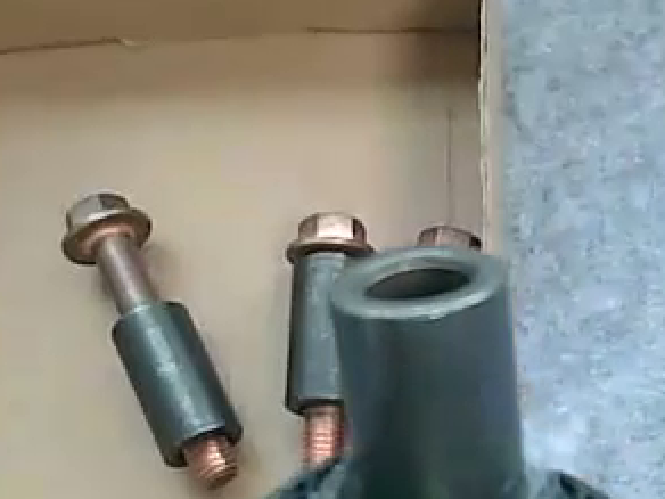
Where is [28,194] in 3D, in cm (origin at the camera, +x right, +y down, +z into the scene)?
(-7.4, -1.3, 27.4)

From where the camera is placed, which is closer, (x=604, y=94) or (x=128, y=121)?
(x=604, y=94)

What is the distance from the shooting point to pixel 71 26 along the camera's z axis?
27.9 centimetres

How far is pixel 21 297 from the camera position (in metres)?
0.262

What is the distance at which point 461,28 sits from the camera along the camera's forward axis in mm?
263

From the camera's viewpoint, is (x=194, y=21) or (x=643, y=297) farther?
(x=194, y=21)

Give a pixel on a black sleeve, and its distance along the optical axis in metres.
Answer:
[424, 404], 0.100 metres

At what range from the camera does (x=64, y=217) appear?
26.9cm

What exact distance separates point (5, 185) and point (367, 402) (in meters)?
0.195

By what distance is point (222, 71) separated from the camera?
0.276 meters

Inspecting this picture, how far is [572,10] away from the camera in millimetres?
262

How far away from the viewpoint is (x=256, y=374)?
24.0 centimetres

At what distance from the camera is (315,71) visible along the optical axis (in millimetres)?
270

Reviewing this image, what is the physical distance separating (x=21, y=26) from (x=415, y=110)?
0.102 meters

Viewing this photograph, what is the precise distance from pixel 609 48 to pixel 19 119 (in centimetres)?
15.2

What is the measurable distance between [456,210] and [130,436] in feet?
0.297

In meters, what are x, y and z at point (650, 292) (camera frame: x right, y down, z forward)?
(0.072, 0.010, 0.227)
